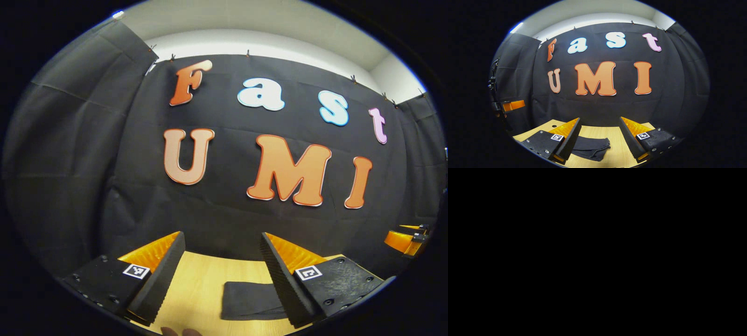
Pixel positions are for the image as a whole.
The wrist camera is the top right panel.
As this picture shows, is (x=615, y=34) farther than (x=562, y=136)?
Yes

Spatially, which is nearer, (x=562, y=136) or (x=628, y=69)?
(x=562, y=136)

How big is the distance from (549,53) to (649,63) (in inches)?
50.88

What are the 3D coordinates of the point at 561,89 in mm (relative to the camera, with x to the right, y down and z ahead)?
(-436, 48, 803)

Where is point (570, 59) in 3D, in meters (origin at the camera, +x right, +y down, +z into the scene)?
(-0.296, -0.333, 0.727)

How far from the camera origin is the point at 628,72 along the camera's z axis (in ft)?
1.947

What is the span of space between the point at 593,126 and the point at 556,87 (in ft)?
2.277

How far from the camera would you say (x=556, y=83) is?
0.828 metres

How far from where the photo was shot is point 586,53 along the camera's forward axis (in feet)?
2.212

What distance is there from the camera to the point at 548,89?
936mm

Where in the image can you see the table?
(616, 144)

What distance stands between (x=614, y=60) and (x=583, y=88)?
0.415 metres

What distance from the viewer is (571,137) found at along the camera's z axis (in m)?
0.085

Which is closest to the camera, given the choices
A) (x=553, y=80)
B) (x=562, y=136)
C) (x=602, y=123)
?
(x=562, y=136)

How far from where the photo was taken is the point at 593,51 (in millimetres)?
659

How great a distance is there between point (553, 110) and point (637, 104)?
1084 mm

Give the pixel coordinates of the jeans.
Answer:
[590,146]

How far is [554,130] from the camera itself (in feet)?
0.287

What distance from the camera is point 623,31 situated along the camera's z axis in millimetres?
572
